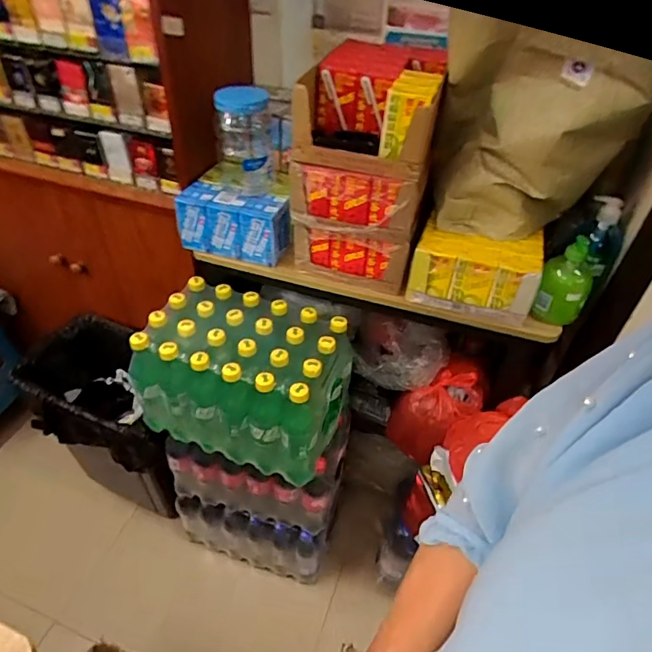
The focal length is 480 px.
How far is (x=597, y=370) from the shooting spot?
0.887 ft

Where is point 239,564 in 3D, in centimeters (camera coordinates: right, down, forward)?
(-23.5, 64.8, 130.2)

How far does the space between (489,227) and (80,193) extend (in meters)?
0.83

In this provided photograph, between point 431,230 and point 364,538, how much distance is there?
0.88m

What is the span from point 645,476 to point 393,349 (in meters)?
0.82

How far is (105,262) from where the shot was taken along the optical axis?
1.15 metres

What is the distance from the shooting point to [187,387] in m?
0.85

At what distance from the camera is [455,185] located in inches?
29.04

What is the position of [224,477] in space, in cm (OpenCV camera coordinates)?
(-21.4, 31.9, 101.0)

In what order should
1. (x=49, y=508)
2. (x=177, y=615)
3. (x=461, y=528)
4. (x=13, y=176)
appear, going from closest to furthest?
(x=461, y=528)
(x=13, y=176)
(x=177, y=615)
(x=49, y=508)

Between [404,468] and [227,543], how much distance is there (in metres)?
0.50

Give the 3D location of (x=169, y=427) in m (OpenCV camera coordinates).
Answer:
(-0.308, 0.201, 0.942)

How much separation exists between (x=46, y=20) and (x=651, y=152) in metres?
1.02

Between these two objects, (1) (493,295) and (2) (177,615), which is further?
(2) (177,615)

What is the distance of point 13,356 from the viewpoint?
1.50m

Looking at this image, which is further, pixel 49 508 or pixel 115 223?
pixel 49 508

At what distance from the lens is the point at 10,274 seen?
1.28 m

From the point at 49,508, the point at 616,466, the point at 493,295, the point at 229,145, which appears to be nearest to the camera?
the point at 616,466

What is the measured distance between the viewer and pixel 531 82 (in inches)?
24.48

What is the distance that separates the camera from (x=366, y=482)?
1.29 meters

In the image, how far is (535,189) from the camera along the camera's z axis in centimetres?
70.4

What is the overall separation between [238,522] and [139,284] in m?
0.62

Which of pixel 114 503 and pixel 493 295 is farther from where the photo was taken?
pixel 114 503
